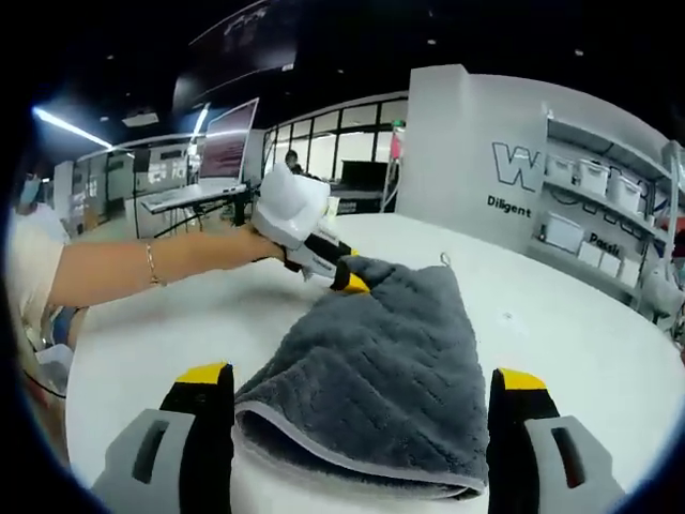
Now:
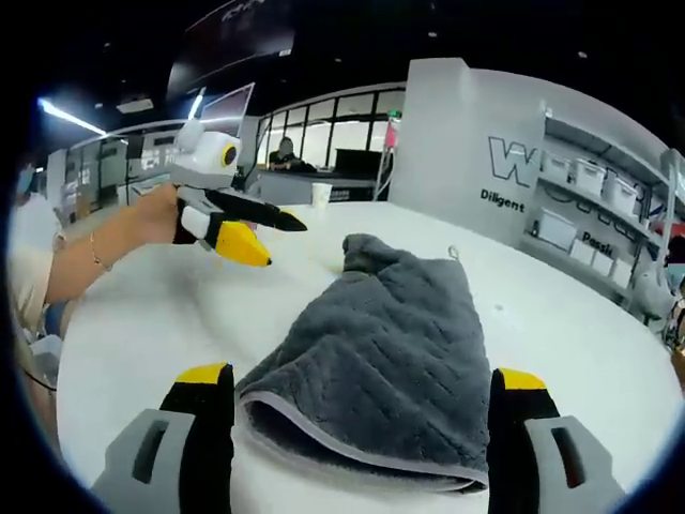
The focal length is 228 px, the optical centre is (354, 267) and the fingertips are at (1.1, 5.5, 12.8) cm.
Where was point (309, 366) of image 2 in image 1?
[298, 377]
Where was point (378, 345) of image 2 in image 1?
[367, 356]
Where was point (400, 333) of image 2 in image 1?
[390, 343]
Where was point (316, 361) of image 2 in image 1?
[305, 372]
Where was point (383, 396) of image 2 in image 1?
[372, 406]
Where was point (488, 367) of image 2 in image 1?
[480, 373]
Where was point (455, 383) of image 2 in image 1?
[444, 391]
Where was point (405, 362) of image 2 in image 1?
[394, 372]
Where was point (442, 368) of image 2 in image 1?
[432, 377]
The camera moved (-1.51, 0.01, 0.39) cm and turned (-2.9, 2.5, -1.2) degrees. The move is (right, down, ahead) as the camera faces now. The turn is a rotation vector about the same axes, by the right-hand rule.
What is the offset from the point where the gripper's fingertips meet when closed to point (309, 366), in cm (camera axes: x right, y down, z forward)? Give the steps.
In image 1: (298, 377)
Lens distortion: too large to triangulate
Estimated depth ≈ 13.2 cm
Right of the camera ≈ -2.8 cm
Down from the camera ≈ 6.2 cm
Offset = (right, down, depth) - fingertips = (-2.8, 6.2, 13.2) - (1.1, 5.5, 12.8) = (-3.9, 0.7, 0.4) cm
If I closed now, would that point be between the fingertips? maybe
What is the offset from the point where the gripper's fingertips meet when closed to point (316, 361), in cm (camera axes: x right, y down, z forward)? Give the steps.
In image 1: (305, 372)
Lens distortion: small
With the camera's turn undone = (305, 372) rotated by (2.9, -2.5, 1.2) degrees = (294, 358)
Shift in x = 294 - 316 = -22 px
Pixels from centre = 294 - 354 = -60 px
Depth = (focal length · move right - pixels from centre · move ahead) / shift = (228 · (-1.51) - (-60) · 0.39) / (-22) = (-344.28 - (-23.4)) / (-22) = -320.88 / (-22) = 14.6 cm
Right of the camera ≈ -2.7 cm
Down from the camera ≈ 6.5 cm
Offset = (right, down, depth) - fingertips = (-2.7, 6.5, 14.6) - (1.1, 5.5, 12.8) = (-3.8, 1.0, 1.8) cm
If I closed now, would that point be between the fingertips? no
